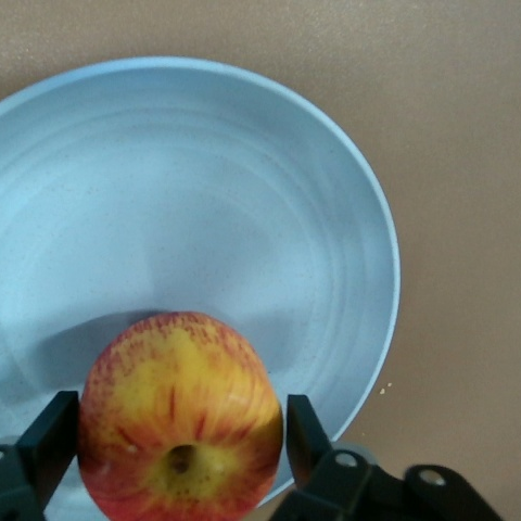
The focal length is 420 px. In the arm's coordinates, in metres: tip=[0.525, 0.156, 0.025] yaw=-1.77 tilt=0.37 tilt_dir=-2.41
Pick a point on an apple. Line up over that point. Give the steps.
Apple: pixel (180, 418)
Where the gripper would land: (183, 424)
Offset right in the picture ≈ -0.007 m
Offset up in the picture ≈ 0.029 m
Picture right, in the arm's axes = (cos(yaw), sin(yaw)) = (cos(-1.77), sin(-1.77)) = (-0.198, -0.980)
Picture up, in the arm's axes = (-sin(yaw), cos(yaw)) = (0.980, -0.198)
Move = offset right × picture right + offset up × picture up = -0.007 × (-0.198, -0.980) + 0.029 × (0.980, -0.198) = (0.030, 0.001) m
Target = tip + move = (0.525, 0.156) + (0.030, 0.001) = (0.555, 0.157) m
Length of the move = √(0.030² + 0.001²) = 0.030 m
Lined up to begin with (within 0.02 m)? 0.030 ≥ 0.02, so no
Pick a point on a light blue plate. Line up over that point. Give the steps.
Light blue plate: pixel (125, 190)
Where the gripper would land: (183, 424)
Offset right in the picture ≈ -0.012 m
Offset up in the picture ≈ 0.089 m
Picture right, in the arm's axes = (cos(yaw), sin(yaw)) = (cos(-1.77), sin(-1.77)) = (-0.198, -0.980)
Picture up, in the arm's axes = (-sin(yaw), cos(yaw)) = (0.980, -0.198)
Move = offset right × picture right + offset up × picture up = -0.012 × (-0.198, -0.980) + 0.089 × (0.980, -0.198) = (0.090, -0.006) m
Target = tip + move = (0.525, 0.156) + (0.090, -0.006) = (0.615, 0.150) m
Length of the move = √(0.090² + (-0.006)²) = 0.090 m
Lined up to begin with (within 0.02 m)? 0.090 ≥ 0.02, so no
